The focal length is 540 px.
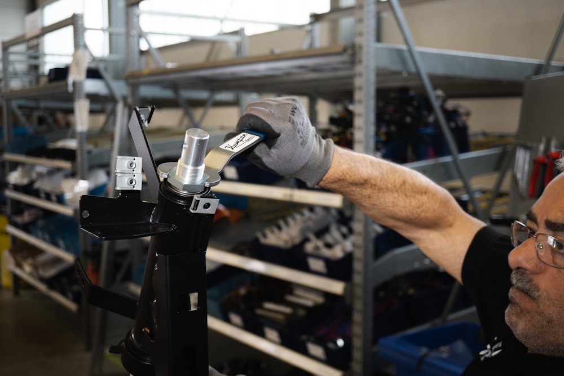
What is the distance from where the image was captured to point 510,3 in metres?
3.92

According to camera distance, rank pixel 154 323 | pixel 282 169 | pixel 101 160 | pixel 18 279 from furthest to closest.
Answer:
pixel 18 279
pixel 101 160
pixel 282 169
pixel 154 323

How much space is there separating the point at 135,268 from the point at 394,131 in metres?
1.81

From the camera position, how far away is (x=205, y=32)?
8.44 metres

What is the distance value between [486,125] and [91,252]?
3047 mm

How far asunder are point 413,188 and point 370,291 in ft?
2.70

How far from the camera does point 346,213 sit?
2074mm

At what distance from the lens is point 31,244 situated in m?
5.07

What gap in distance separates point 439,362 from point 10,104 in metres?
4.63

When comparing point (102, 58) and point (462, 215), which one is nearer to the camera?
point (462, 215)

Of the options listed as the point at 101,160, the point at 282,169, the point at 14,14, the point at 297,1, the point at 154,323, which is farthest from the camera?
the point at 14,14

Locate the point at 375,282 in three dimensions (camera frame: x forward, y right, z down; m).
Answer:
(2.15, 0.38, 0.38)

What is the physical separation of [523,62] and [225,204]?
198 centimetres

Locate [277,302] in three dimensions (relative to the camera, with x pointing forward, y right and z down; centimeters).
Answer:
(271, -2, 58)

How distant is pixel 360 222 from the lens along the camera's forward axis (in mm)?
2045

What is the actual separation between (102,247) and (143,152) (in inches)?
119

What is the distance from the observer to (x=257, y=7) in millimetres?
7129

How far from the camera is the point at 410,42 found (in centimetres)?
198

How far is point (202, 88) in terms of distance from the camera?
359cm

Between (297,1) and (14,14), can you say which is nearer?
(297,1)

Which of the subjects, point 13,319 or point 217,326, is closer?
point 217,326

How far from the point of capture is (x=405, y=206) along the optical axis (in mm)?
1371

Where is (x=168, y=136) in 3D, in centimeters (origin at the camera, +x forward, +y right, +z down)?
(445, -94, -43)
